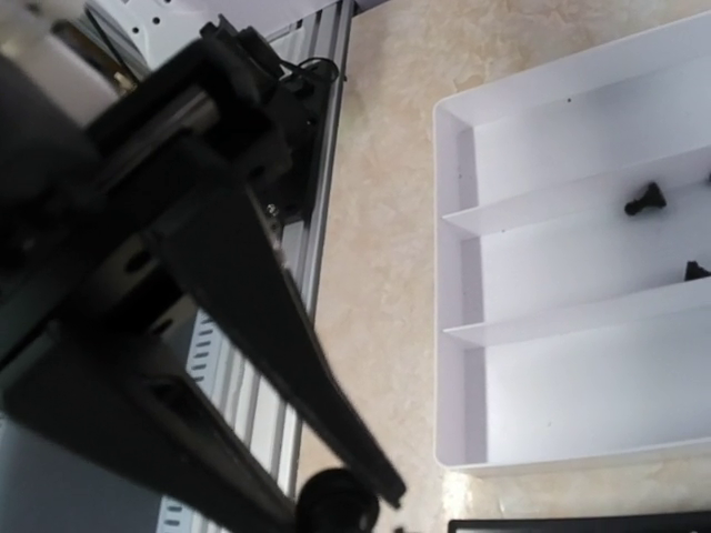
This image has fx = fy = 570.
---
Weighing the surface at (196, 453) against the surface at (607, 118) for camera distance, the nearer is the surface at (196, 453).
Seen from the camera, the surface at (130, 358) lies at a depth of 4 in.
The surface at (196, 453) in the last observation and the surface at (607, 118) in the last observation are 14 in apart.
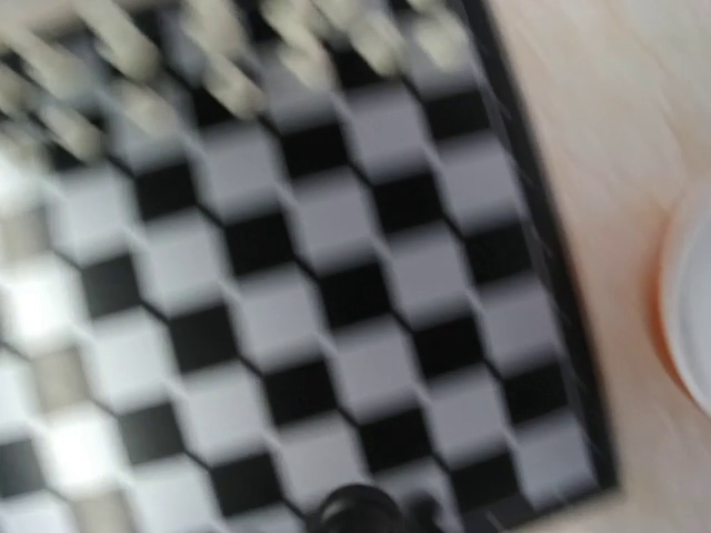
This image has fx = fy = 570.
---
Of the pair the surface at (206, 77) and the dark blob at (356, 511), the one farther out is the surface at (206, 77).
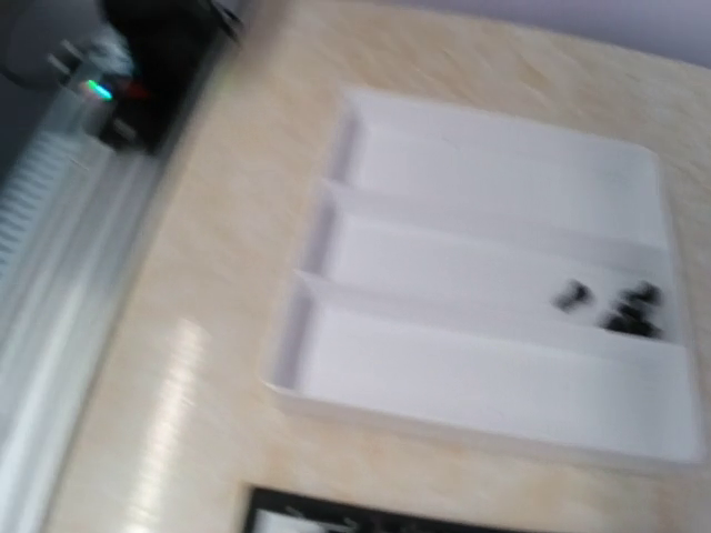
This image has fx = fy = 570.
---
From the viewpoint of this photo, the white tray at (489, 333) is 15 in away.
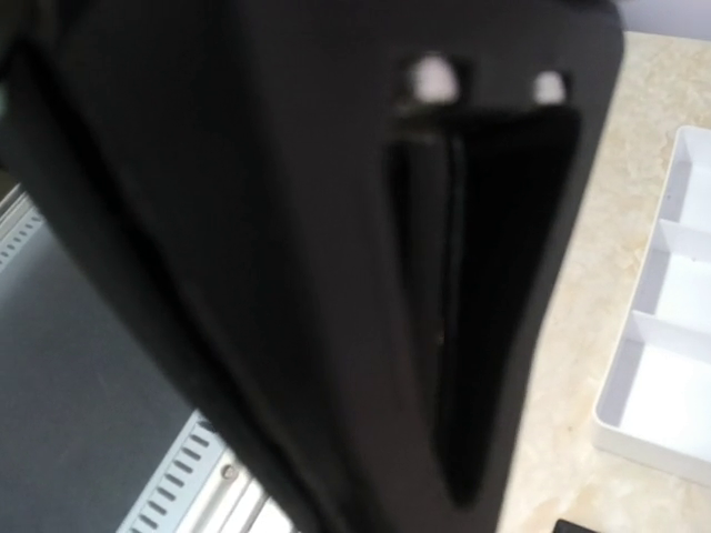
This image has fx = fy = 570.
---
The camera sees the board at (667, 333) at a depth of 13 in.
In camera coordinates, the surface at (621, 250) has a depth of 15 in.
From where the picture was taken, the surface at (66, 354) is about 18 in away.
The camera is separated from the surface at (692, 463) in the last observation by 11 in.
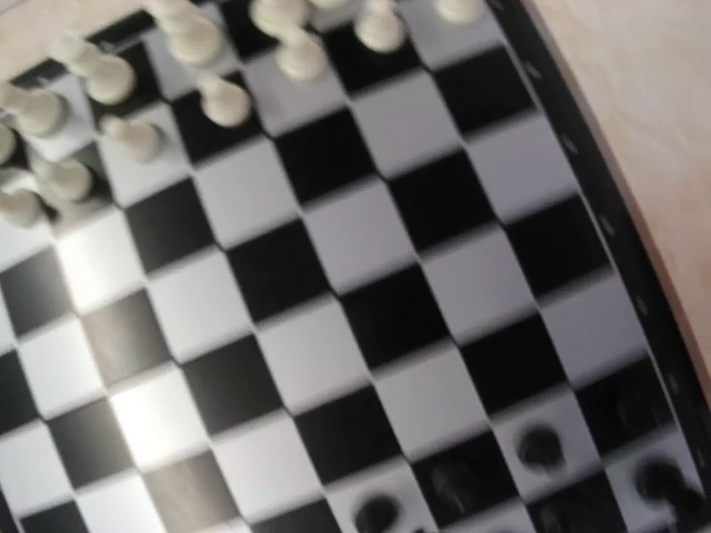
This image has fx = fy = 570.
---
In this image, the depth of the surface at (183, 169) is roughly 8 in.
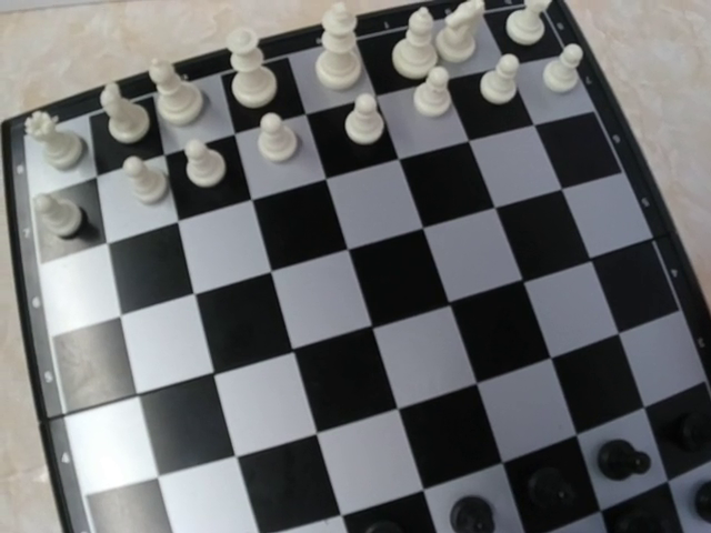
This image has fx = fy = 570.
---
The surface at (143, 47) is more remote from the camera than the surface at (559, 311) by 2 in.
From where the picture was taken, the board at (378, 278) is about 9 in away.
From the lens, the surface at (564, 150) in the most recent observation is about 9 in away.
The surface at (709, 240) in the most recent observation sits 10 in from the camera.
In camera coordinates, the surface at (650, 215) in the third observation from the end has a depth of 16 in.
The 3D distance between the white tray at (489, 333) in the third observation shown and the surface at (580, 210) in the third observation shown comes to 6 in.
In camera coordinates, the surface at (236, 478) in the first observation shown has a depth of 4 in.
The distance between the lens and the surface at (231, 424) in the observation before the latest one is 8 in.
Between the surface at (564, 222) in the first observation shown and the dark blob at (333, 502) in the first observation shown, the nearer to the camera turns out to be the dark blob at (333, 502) in the first observation shown.
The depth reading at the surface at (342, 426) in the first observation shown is 4 in.
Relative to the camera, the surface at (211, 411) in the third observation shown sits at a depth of 13 in.
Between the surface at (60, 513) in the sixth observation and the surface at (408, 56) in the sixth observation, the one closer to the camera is the surface at (60, 513) in the sixth observation.
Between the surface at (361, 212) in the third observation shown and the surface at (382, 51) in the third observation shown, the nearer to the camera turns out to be the surface at (361, 212) in the third observation shown.
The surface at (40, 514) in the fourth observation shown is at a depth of 15 in.
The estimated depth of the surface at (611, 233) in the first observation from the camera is 13 in.
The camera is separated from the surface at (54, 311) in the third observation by 15 in.
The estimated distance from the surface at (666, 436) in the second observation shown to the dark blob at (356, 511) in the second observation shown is 9 in.
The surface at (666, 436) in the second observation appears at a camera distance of 10 in.
